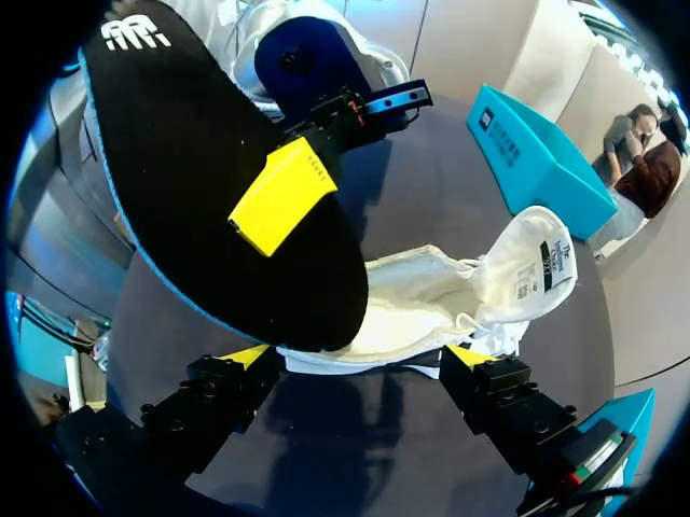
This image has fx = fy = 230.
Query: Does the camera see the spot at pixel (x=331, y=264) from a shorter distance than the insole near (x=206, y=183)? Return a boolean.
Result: False
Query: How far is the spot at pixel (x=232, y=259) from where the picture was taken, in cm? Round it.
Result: 6cm
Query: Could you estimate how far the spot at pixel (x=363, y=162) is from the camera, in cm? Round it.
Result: 36cm
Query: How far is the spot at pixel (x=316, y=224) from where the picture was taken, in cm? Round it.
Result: 10cm
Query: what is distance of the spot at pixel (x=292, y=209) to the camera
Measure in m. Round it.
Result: 0.08m
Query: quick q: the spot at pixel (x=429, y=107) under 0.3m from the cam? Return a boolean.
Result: False
